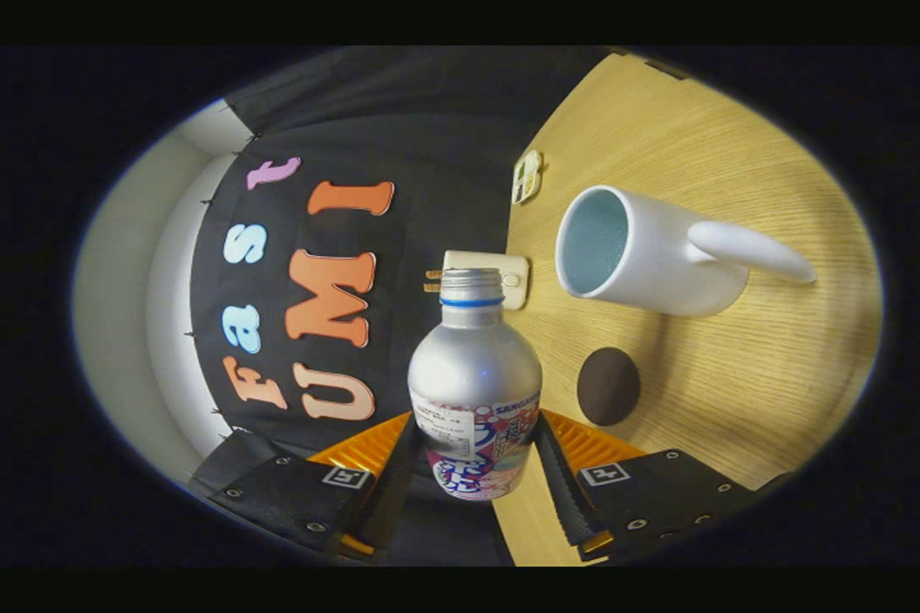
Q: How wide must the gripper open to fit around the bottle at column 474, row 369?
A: approximately 57 millimeters
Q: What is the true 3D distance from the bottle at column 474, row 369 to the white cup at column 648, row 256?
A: approximately 90 millimeters
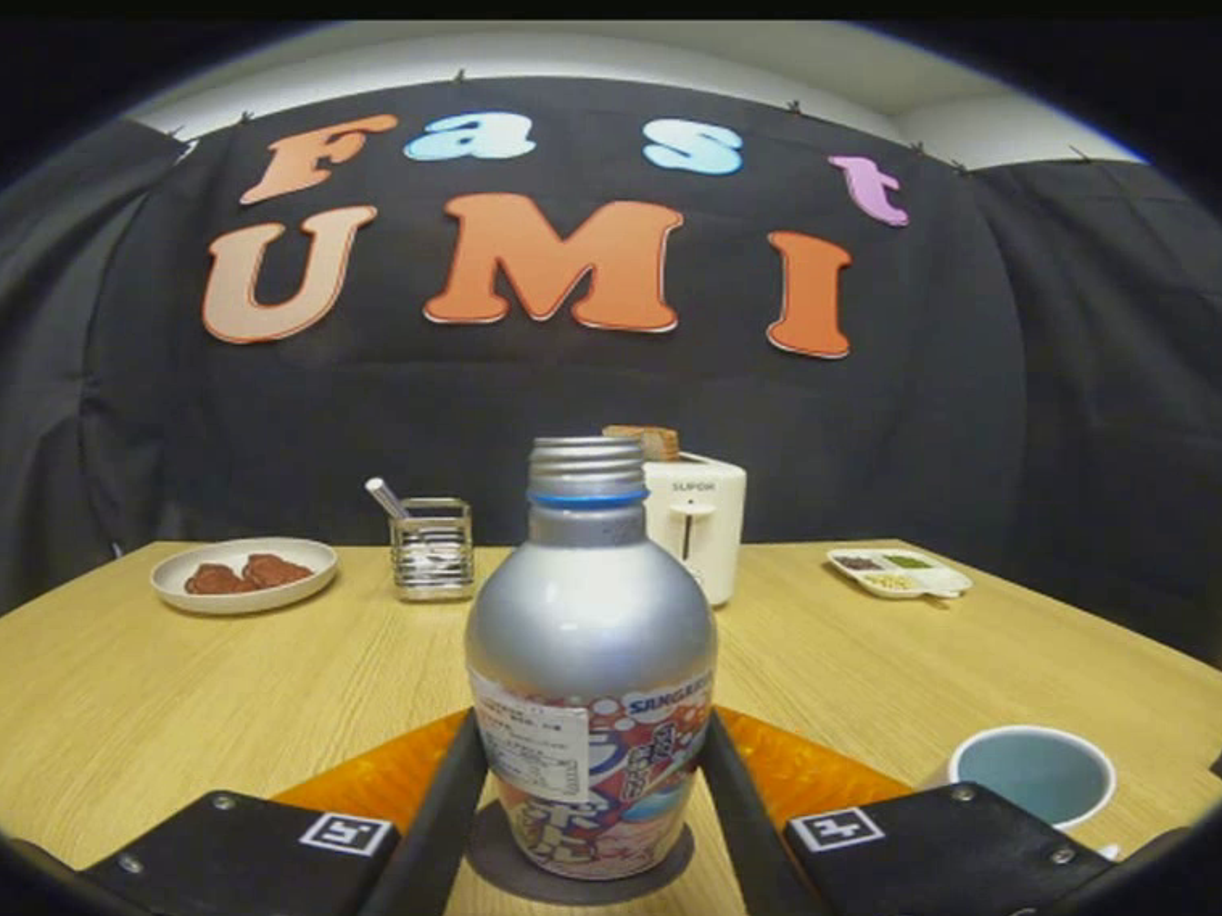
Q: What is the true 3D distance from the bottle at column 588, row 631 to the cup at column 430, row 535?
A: approximately 406 millimeters
